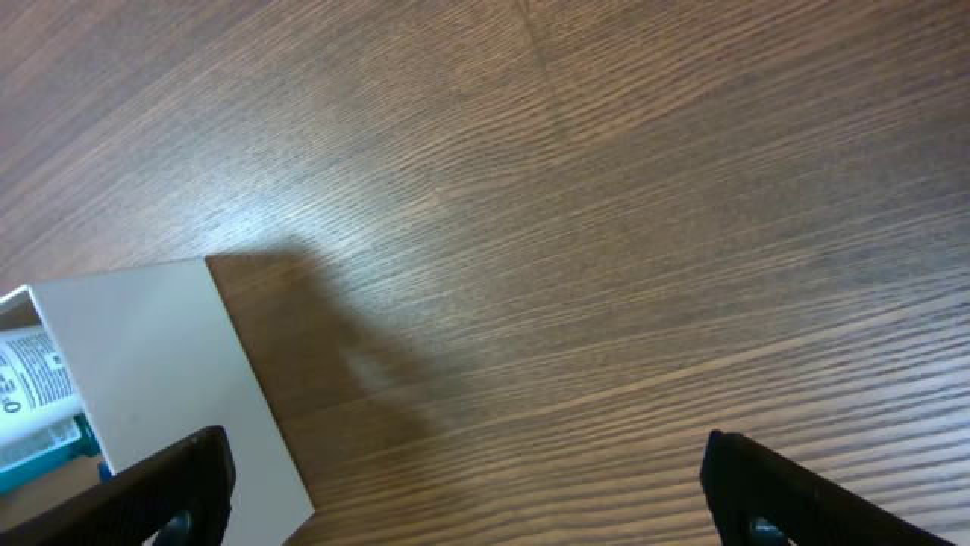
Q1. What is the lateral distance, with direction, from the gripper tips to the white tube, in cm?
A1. 21.9 centimetres to the left

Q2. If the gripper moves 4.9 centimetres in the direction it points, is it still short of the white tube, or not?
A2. yes

